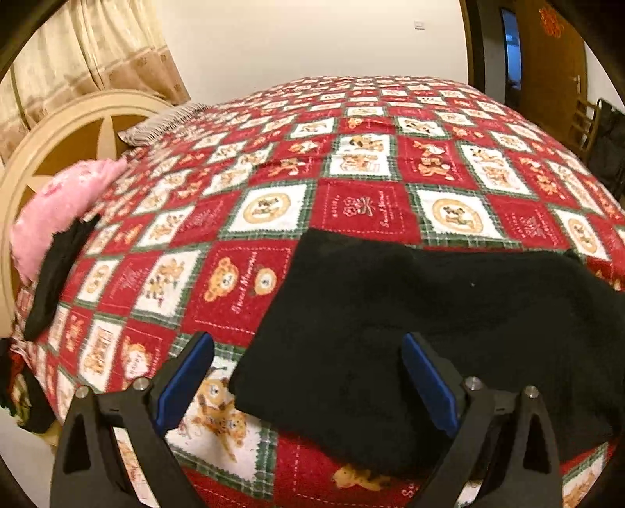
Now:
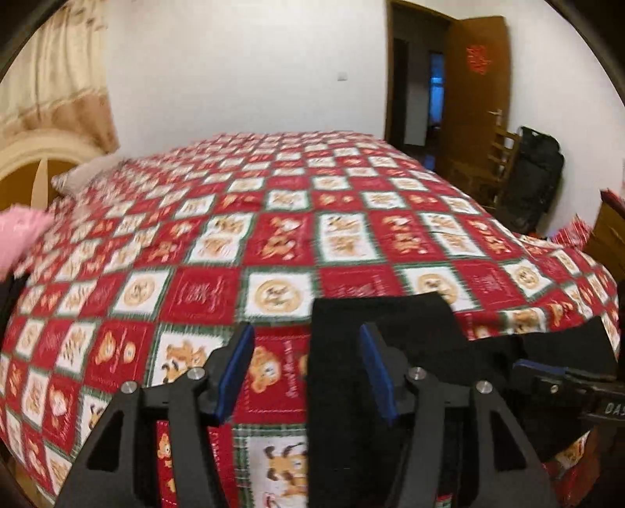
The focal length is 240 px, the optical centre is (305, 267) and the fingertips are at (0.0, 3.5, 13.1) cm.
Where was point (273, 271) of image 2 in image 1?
[441, 190]
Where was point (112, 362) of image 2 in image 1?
[235, 297]
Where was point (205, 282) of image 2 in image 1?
[364, 195]
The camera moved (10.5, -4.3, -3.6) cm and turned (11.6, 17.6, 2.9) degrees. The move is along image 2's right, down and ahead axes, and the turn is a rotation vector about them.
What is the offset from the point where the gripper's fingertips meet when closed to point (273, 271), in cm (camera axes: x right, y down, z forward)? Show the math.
Same point in image 1: (441, 190)
Lens distortion: too large to triangulate
Depth by eye ≈ 29.1 cm
Right of the camera = (x - centre x) * depth / focal length = (273 - 305) * 29.1 / 240 = -3.9 cm
Down from the camera = (y - centre y) * depth / focal length = (271 - 267) * 29.1 / 240 = 0.5 cm
Offset = (right, down, depth) - fingertips = (-3.9, 0.5, 29.1) - (0.0, 3.5, 13.1) = (-3.9, -3.0, 16.0) cm
Between the fingers? no
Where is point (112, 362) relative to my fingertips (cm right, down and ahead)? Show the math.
Same point in image 1: (235, 297)
Lens distortion: too large to triangulate
Depth by eye ≈ 17.8 cm
Right of the camera ≈ -20.4 cm
Down from the camera ≈ 10.0 cm
Offset = (right, down, depth) - fingertips = (-20.4, 10.0, 17.8) - (0.0, 3.5, 13.1) = (-20.4, 6.5, 4.7) cm
Between the fingers? no
